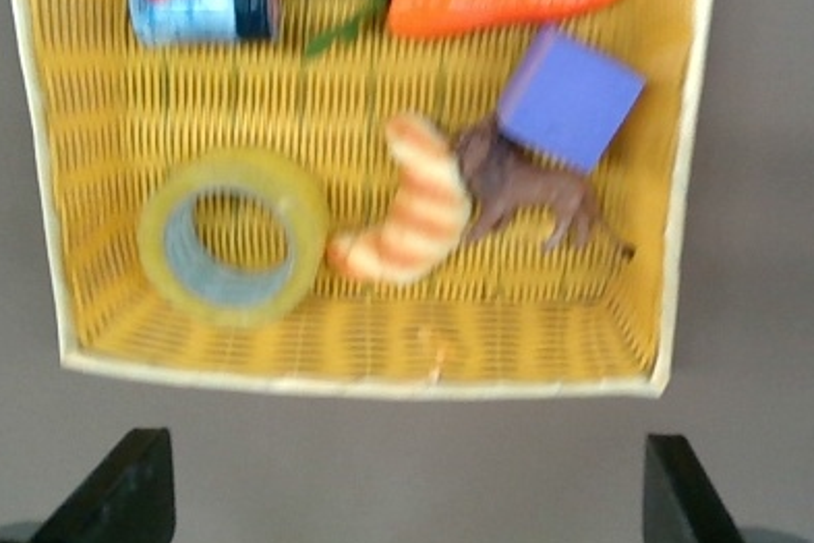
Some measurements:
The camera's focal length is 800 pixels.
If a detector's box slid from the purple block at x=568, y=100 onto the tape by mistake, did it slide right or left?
left
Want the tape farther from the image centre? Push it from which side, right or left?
right
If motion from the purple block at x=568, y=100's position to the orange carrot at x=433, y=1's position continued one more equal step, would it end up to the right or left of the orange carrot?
left
